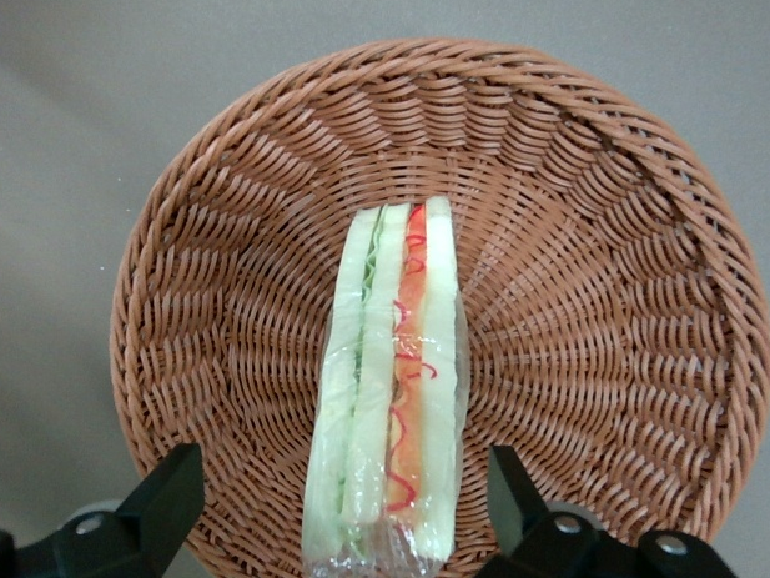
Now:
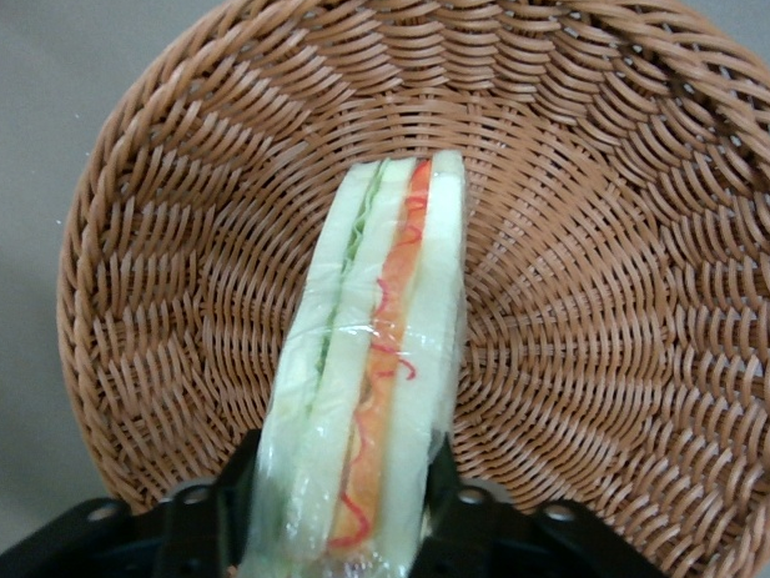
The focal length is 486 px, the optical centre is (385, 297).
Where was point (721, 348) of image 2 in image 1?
[669, 350]
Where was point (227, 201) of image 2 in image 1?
[248, 245]
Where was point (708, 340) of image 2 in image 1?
[658, 344]
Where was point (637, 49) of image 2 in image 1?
[573, 115]
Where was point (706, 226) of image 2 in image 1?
[646, 249]
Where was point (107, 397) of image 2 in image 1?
[151, 415]
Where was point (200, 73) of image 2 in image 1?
[230, 145]
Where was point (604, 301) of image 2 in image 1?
[569, 315]
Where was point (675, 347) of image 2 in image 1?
[634, 352]
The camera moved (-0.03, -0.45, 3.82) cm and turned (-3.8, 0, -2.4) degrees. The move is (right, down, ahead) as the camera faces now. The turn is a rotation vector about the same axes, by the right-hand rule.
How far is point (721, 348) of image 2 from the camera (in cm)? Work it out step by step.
Match in image 1: (669, 350)
Lens distortion: small
Corrected for the turn = (669, 350) rotated by (3.8, 0, 2.4) degrees = (666, 329)
Parallax in x = 666 - 721 = -55 px
Pixels from centre = 666 - 385 = 281 px
Depth = (focal length * move right - pixels from centre * move ahead) / parallax = (486 * (-0.03) - 281 * 3.82) / (-55) = (-14.58 - 1073.42) / (-55) = -1088 / (-55) = 19.8 cm
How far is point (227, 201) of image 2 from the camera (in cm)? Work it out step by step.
Match in image 1: (248, 245)
Lens distortion: small
Corrected for the turn = (248, 245) rotated by (3.8, 0, 2.4) degrees = (250, 206)
Parallax in x = 250 - 227 = 23 px
Pixels from centre = 250 - 385 = -135 px
Depth = (focal length * move right - pixels from centre * move ahead) / parallax = (486 * (-0.03) - (-135) * 3.82) / 23 = (-14.58 - (-515.7)) / 23 = 501.12 / 23 = 21.8 cm
